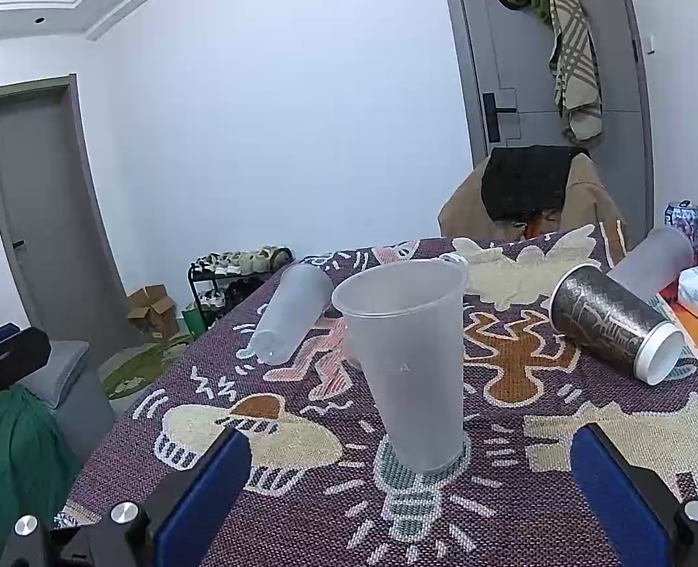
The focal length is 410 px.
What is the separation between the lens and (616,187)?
161.6 cm

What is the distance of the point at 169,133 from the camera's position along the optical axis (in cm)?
226.1

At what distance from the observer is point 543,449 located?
0.279 meters

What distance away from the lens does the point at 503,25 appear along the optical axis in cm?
151.8

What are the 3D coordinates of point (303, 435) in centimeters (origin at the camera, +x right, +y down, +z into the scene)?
(-4.7, 14.5, 37.3)

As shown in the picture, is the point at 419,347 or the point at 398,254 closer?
the point at 419,347

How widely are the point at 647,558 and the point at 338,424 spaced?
0.346 meters

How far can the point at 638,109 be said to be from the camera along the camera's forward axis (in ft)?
4.706

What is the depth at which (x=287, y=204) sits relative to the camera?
2214mm

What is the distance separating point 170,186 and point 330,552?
258.4 centimetres

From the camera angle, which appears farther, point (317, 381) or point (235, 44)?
point (235, 44)

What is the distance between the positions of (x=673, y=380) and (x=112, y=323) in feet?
10.533

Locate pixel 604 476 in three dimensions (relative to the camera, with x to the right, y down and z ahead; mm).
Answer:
(61, 47, 76)

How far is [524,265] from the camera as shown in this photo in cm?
63.6

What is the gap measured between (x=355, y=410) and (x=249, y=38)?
2197mm

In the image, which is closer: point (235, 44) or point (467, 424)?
point (467, 424)

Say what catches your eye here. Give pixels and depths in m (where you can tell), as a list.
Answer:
- purple patterned woven cloth [541,552]: 0.196 m
- soda can [683,222]: 0.467 m
- dark patterned cup [614,321]: 0.324 m
- clear cup [410,361]

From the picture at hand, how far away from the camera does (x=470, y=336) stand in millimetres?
478
